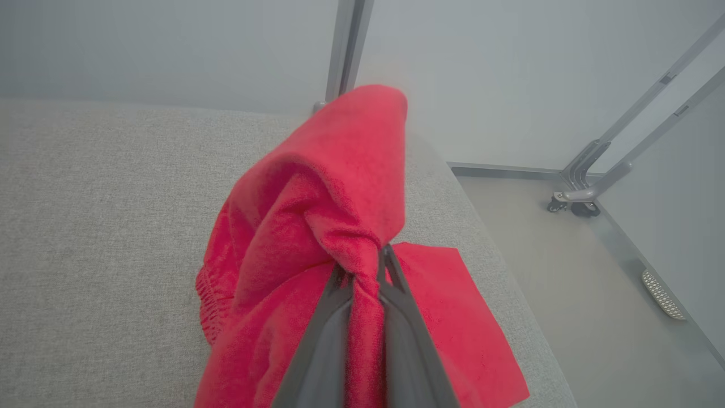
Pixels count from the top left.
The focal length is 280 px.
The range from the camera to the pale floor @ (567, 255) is 31.5 inches.
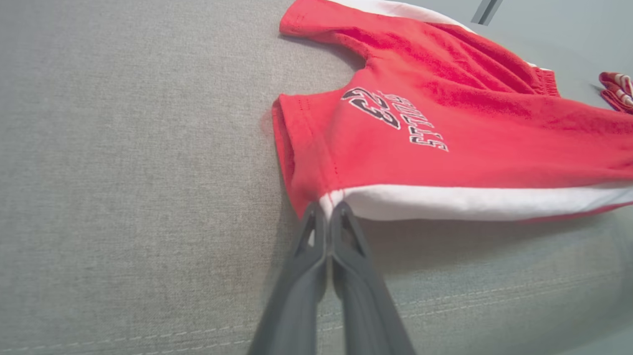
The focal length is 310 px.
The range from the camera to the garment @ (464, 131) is 7.8 inches.
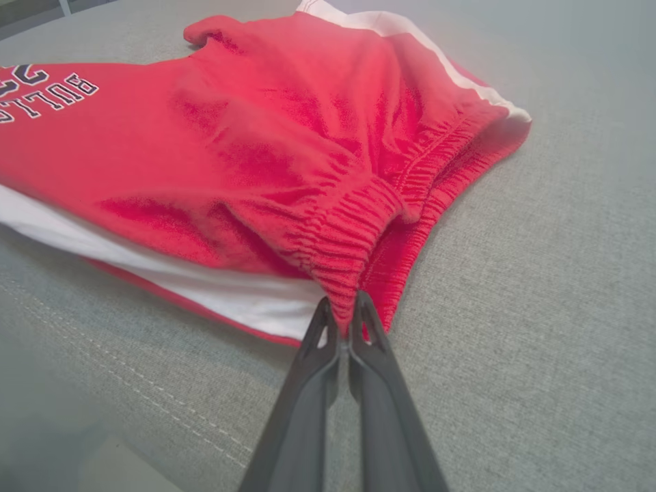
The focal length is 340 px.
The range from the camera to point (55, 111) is 7.4 inches.
